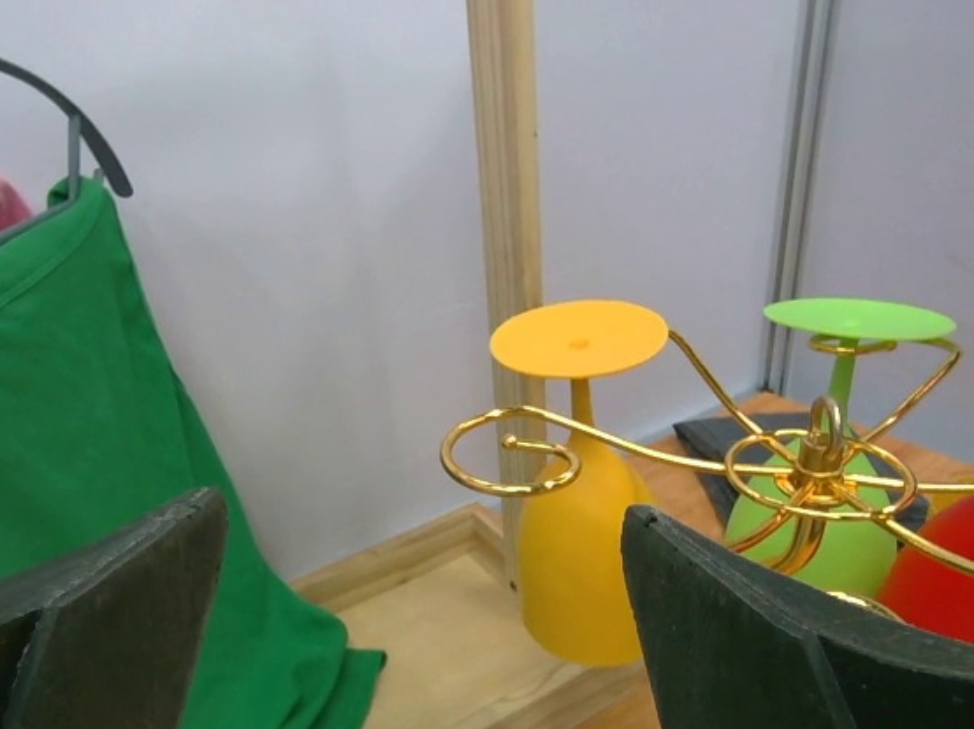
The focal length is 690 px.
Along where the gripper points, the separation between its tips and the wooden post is 13.7 inches.
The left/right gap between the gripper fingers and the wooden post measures 1.6 inches to the right.
